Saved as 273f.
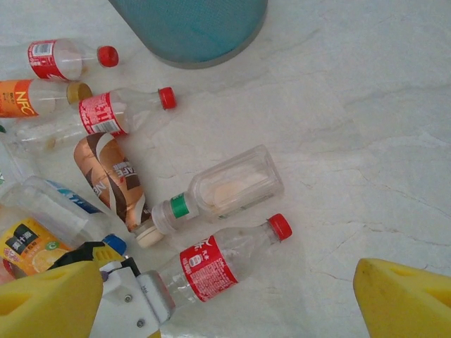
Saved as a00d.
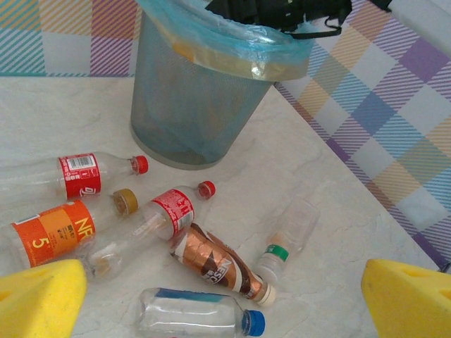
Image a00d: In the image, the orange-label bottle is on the left.
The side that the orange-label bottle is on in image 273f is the left.
